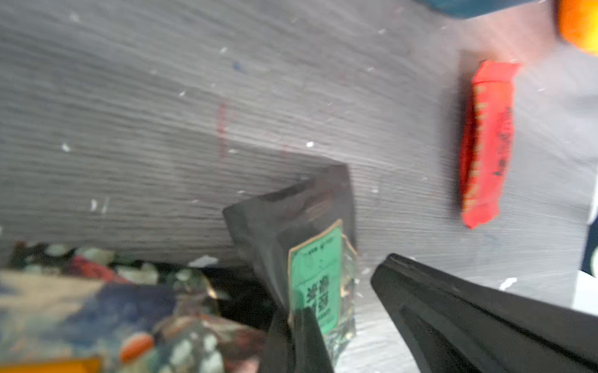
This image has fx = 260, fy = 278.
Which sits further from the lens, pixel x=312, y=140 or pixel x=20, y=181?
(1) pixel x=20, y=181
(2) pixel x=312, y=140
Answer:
2
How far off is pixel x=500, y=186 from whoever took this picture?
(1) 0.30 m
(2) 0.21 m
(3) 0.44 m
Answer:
2
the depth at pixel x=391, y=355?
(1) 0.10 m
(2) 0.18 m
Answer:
2
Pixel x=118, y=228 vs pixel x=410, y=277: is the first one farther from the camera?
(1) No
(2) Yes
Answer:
1
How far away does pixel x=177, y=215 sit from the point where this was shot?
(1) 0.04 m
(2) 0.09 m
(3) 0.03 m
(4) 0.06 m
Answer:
2
